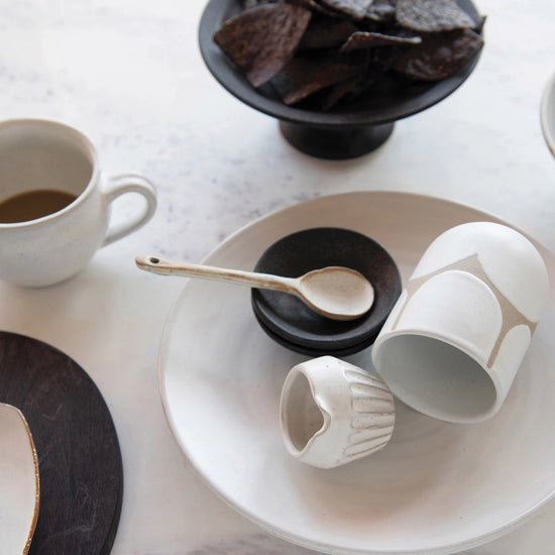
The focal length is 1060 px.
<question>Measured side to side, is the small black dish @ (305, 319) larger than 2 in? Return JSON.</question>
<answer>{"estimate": true}</answer>
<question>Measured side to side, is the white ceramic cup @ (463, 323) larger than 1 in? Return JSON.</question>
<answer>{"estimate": true}</answer>
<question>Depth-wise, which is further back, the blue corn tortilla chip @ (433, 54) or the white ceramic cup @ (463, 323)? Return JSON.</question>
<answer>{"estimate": "blue corn tortilla chip"}</answer>
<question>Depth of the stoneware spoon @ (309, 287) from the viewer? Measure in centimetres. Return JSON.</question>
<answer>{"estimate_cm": 61.1}</answer>
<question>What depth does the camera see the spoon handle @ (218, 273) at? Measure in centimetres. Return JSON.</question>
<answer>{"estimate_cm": 61.0}</answer>
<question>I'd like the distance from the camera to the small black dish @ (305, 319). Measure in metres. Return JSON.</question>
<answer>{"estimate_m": 0.613}</answer>
